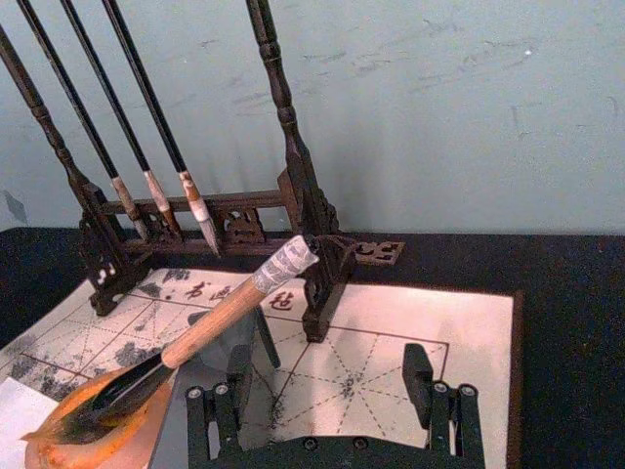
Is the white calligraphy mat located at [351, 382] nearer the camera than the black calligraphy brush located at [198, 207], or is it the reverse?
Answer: the white calligraphy mat
